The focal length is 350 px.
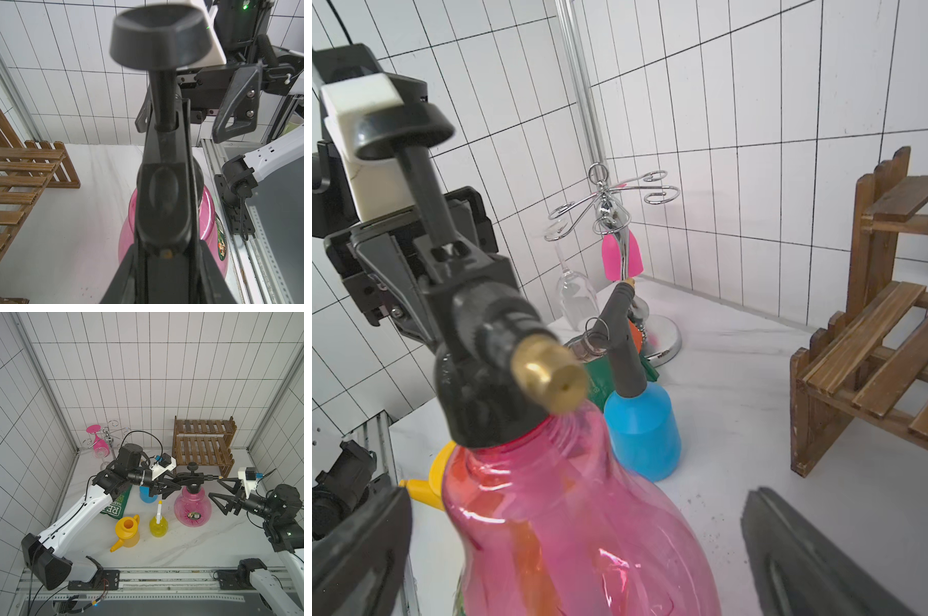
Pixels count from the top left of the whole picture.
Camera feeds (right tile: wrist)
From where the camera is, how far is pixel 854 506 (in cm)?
41.5

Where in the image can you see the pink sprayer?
[568, 512]

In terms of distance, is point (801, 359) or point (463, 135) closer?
point (801, 359)

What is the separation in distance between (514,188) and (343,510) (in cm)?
67.2

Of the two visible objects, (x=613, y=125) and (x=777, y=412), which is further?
(x=613, y=125)

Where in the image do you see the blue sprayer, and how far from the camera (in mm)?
(644, 432), 437 mm

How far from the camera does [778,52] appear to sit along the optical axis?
0.536 meters

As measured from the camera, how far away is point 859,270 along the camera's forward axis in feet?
1.351

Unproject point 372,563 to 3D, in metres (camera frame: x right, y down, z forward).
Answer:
(-0.054, 0.052, 0.069)

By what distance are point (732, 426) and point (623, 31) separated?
733 mm

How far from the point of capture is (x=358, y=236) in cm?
18.1

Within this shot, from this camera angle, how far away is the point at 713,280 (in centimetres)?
85.3

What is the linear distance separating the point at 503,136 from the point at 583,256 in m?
0.361

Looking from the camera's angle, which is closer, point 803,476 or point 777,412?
point 803,476

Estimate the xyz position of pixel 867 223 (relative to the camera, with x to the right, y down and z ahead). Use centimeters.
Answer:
(24.3, -7.9, 37.8)

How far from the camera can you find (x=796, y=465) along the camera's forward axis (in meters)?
0.449

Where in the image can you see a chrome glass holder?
(610, 213)

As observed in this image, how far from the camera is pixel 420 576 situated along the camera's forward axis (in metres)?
0.432

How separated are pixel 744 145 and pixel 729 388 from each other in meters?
0.396

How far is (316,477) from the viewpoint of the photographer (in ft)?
1.262
